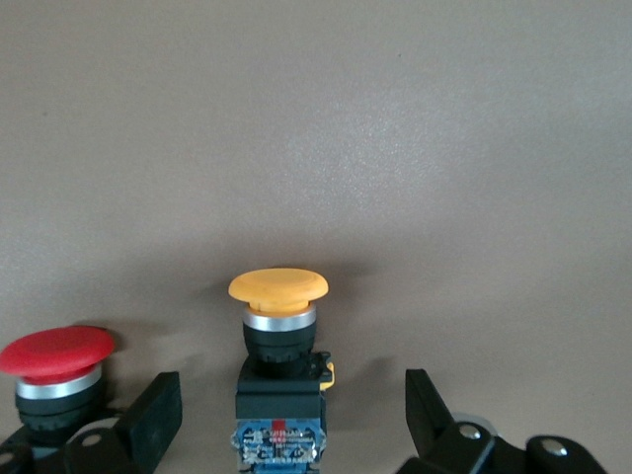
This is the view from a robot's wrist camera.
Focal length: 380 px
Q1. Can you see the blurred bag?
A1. No

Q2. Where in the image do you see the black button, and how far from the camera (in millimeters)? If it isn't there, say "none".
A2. none

Q3. Please report the distance between the lens and point (308, 329). Answer in millimeters. Just the number.
A3. 157

Q4. Locate a yellow button and estimate the distance from the camera (millimeters). If it isn't there, say "none".
A4. (277, 326), 151 mm

